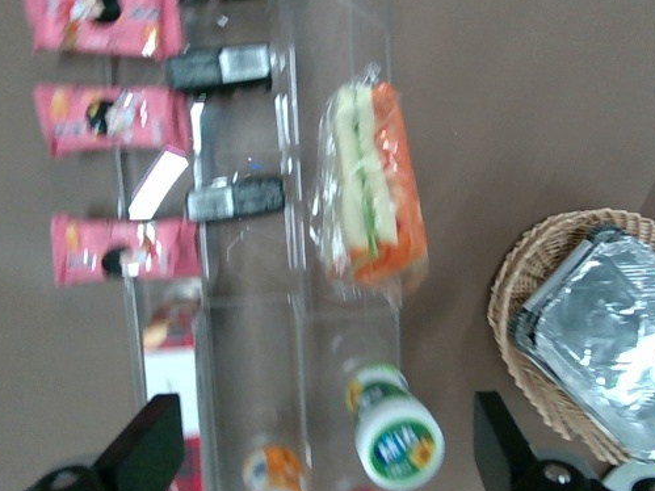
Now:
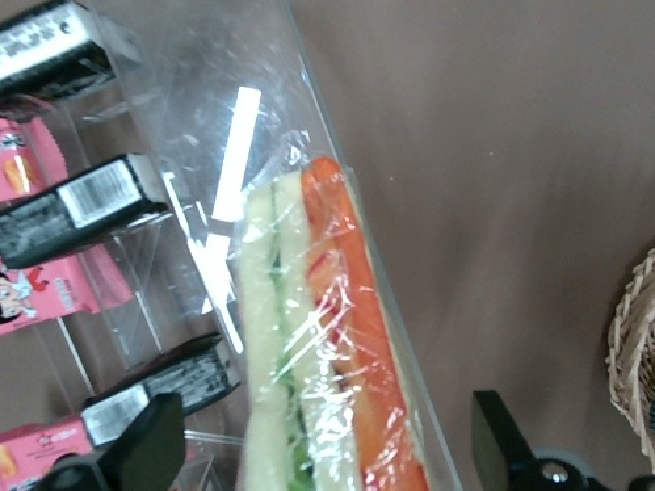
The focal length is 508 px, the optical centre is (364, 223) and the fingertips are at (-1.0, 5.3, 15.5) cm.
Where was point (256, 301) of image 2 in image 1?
[344, 140]
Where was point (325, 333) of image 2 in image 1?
[381, 162]
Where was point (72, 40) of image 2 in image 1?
out of view
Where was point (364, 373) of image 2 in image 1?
[401, 182]
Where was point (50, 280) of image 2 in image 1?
[150, 120]
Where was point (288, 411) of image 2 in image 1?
[362, 186]
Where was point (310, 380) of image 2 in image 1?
[374, 176]
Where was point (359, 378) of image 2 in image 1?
[398, 183]
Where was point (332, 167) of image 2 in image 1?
[391, 89]
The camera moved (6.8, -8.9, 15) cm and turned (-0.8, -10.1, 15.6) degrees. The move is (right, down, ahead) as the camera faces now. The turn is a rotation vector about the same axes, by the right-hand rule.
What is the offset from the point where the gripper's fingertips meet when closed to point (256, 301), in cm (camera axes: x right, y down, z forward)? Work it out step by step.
Match in image 1: (344, 140)
Lens distortion: small
Without the rotation = (344, 140) rotated by (0.8, 10.1, -15.6) degrees = (410, 129)
Parallax in y = 129 - 301 = -172 px
Pixels from centre = 129 - 223 = -94 px
Depth = (focal length * move down - pixels from centre * move ahead) / parallax = (508 * (-8.9) - (-94) * 15) / (-172) = (-4521.2 - (-1410)) / (-172) = -3111.2 / (-172) = 18.1 cm
Right of the camera = (x - centre x) * depth / focal length = (256 - 364) * 18.1 / 508 = -3.8 cm
Down from the camera = (y - centre y) * depth / focal length = (301 - 223) * 18.1 / 508 = 2.8 cm
From the fingertips = (right, down, depth) - fingertips = (-3.8, 2.8, 18.1) - (-1.0, 5.3, 15.5) = (-2.8, -2.5, 2.6) cm
Between the fingers? no
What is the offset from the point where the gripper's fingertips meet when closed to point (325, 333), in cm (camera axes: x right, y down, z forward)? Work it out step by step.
Match in image 1: (381, 162)
Lens distortion: small
Without the rotation = (381, 162) rotated by (0.8, 10.1, -15.6) degrees = (453, 139)
Parallax in y = 139 - 333 = -194 px
Pixels from centre = 139 - 223 = -84 px
Depth = (focal length * move down - pixels from centre * move ahead) / parallax = (508 * (-8.9) - (-84) * 15) / (-194) = (-4521.2 - (-1260)) / (-194) = -3261.2 / (-194) = 16.8 cm
Right of the camera = (x - centre x) * depth / focal length = (325 - 364) * 16.8 / 508 = -1.3 cm
Down from the camera = (y - centre y) * depth / focal length = (333 - 223) * 16.8 / 508 = 3.6 cm
From the fingertips = (right, down, depth) - fingertips = (-1.3, 3.6, 16.8) - (-1.0, 5.3, 15.5) = (-0.3, -1.7, 1.3) cm
Between the fingers? no
